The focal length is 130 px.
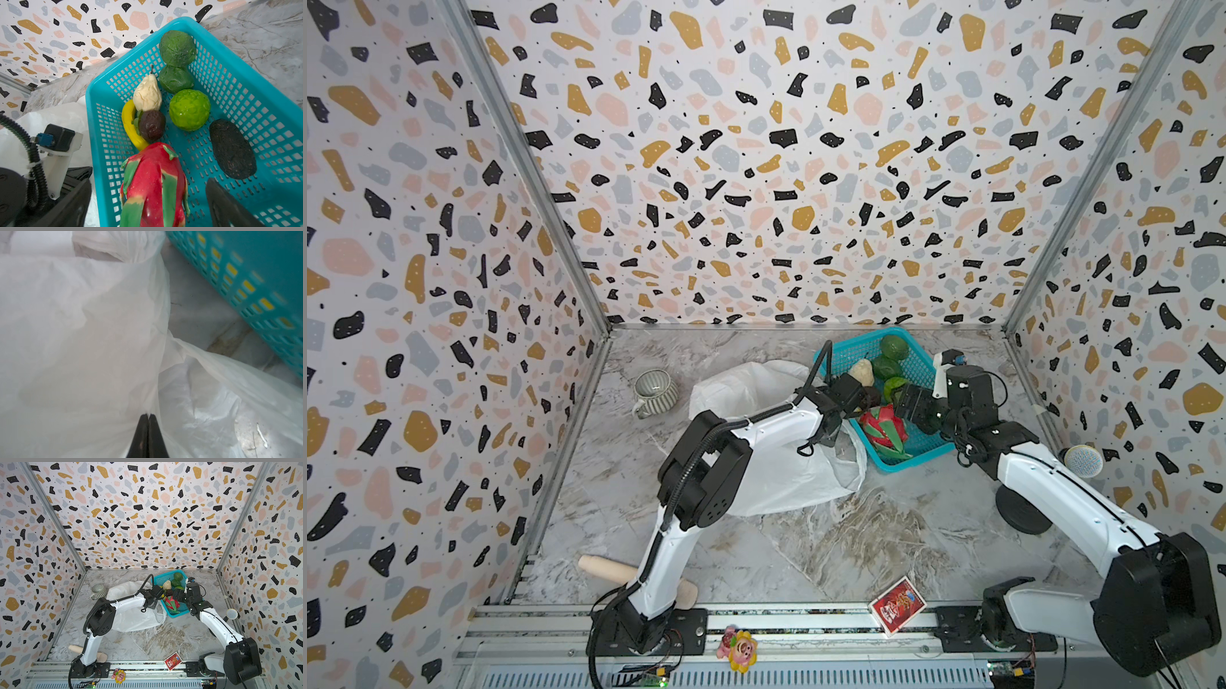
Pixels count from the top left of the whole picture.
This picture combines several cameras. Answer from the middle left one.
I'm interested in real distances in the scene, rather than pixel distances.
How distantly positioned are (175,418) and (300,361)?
0.095 metres

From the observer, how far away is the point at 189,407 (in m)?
0.116

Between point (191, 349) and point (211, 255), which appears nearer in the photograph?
point (211, 255)

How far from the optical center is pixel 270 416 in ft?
0.329

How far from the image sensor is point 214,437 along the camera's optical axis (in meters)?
0.109

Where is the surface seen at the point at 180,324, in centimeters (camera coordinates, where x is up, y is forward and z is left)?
(1.8, 12.5, -2.8)

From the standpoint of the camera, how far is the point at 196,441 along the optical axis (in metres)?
0.110

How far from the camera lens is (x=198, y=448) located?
10.9cm

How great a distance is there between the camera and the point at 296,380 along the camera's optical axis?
3.99 inches

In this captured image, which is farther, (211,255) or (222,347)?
(222,347)

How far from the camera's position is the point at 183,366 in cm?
12.0

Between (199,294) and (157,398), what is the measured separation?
10.0 centimetres

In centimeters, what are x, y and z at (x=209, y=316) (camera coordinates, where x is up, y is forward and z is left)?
(2.4, 11.9, -5.3)

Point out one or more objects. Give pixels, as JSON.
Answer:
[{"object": "basket", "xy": [274, 280]}, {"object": "bag", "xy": [68, 329]}]

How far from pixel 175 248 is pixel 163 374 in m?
0.114

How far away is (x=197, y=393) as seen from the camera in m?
0.115

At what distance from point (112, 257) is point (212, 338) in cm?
12.5
